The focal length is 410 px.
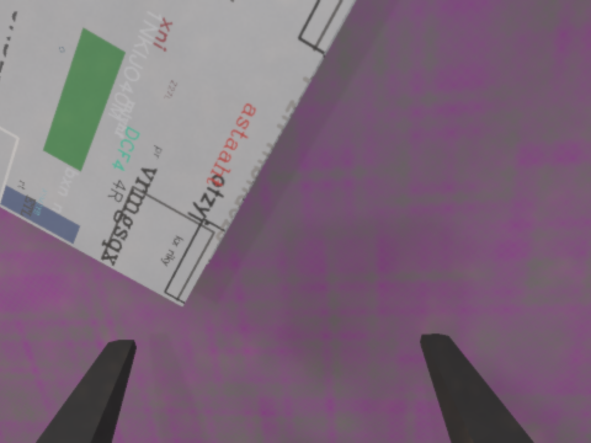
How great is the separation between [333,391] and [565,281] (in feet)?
0.253

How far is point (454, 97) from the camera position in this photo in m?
0.107

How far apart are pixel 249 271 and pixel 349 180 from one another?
0.041 m

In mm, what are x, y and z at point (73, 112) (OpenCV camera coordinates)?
(-49, -24, 88)

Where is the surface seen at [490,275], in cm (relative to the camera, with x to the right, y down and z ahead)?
(5.5, 1.5, 12.2)

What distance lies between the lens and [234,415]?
0.485 ft

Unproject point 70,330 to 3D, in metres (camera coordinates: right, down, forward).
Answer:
(-0.079, 0.038, 0.140)

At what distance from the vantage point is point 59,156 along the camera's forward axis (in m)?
0.092

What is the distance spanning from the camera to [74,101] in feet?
0.286

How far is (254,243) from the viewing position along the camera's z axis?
0.124 meters

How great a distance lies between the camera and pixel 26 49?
8.4 cm

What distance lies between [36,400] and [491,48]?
0.625 feet

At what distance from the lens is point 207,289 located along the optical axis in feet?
0.429

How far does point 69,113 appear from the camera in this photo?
0.289 feet

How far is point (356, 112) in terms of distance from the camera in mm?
109
